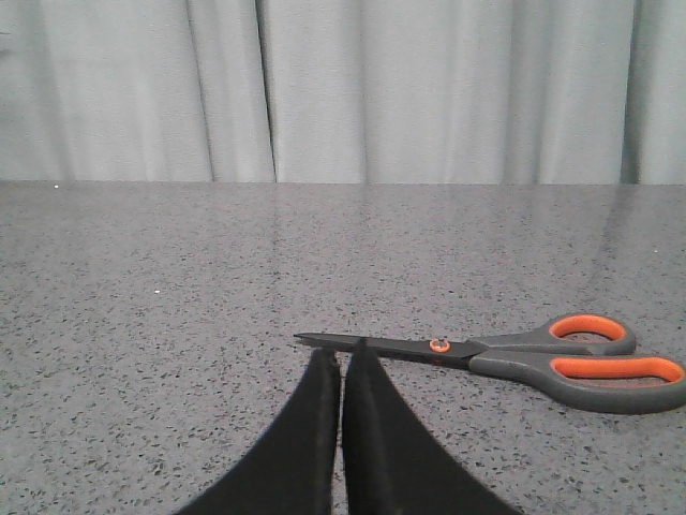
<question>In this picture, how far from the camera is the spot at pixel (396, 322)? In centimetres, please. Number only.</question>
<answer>32.2</answer>
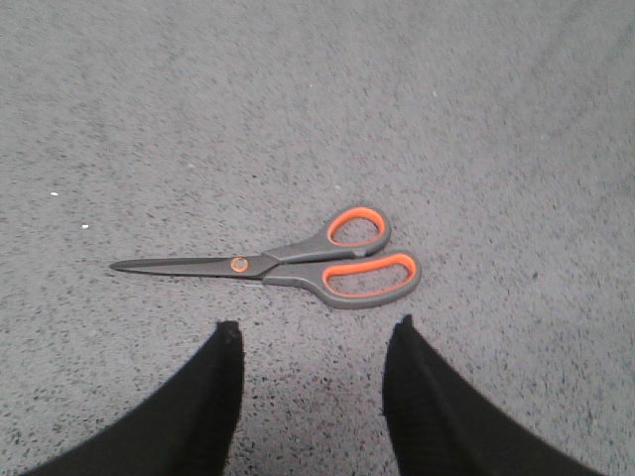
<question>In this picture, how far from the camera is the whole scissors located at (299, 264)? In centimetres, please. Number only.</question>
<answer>32.6</answer>
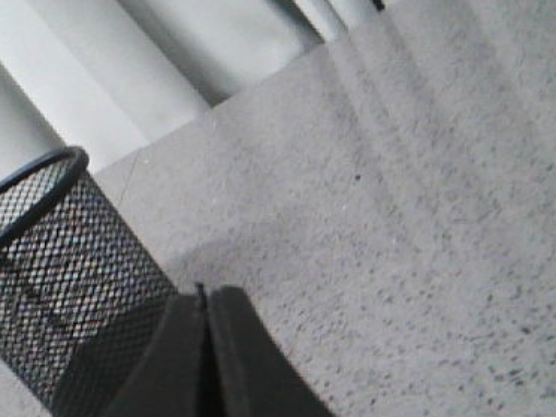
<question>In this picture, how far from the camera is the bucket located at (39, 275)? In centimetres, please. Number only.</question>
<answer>28.0</answer>
